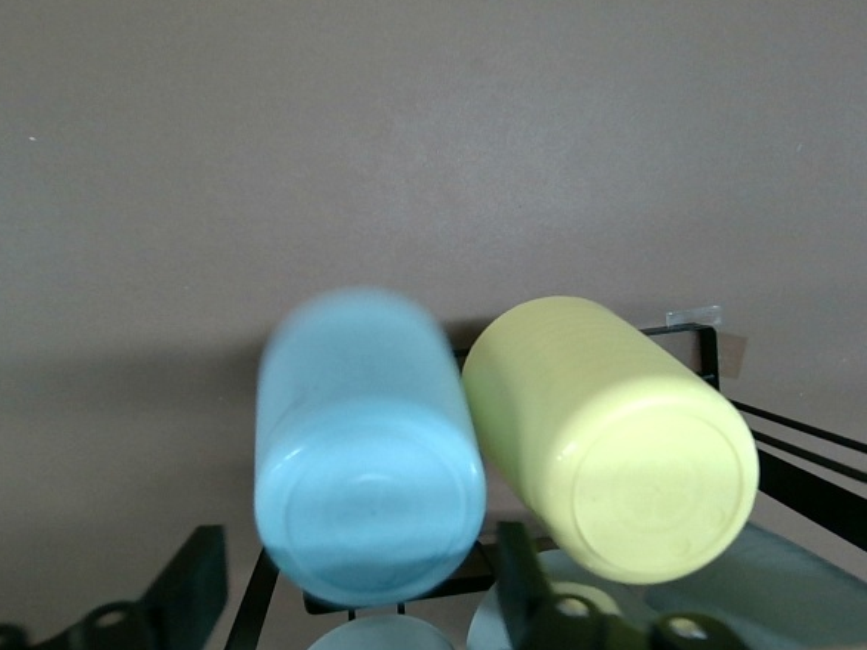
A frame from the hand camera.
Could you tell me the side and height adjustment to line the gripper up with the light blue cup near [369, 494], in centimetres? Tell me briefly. 0.3 centimetres right and 2.3 centimetres up.
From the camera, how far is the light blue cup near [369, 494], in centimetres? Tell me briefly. It's roughly 14.2 centimetres from the lens.
